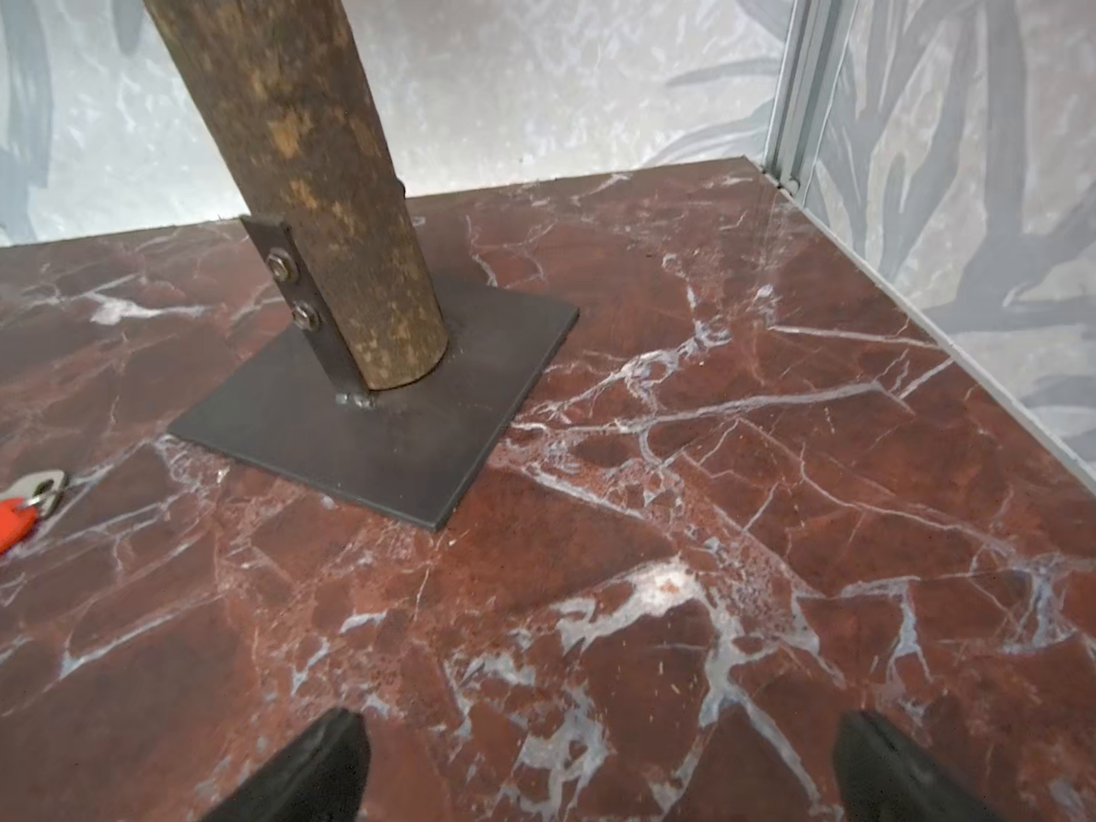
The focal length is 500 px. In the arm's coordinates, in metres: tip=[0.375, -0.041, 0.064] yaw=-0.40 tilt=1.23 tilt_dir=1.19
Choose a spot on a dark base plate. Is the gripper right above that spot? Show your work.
Dark base plate: at (382, 435)
Where the gripper would land: (611, 797)
Gap right in the picture: about -0.100 m
Gap up in the picture: about 0.125 m
Picture right, in the arm's axes = (cos(yaw), sin(yaw)) = (cos(-0.40), sin(-0.40)) = (0.921, -0.389)
Picture up, in the arm's axes = (-sin(yaw), cos(yaw)) = (0.389, 0.921)
Move = gap right * picture right + gap up * picture up = -0.100 * (0.921, -0.389) + 0.125 * (0.389, 0.921) = (-0.043, 0.154) m
Goal = tip + move = (0.375, -0.041) + (-0.043, 0.154) = (0.332, 0.113) m
Length of the move = sqrt((-0.043)^2 + 0.154^2) = 0.160 m
Lined up (within 0.02 m)? 0.160 >= 0.02, so no
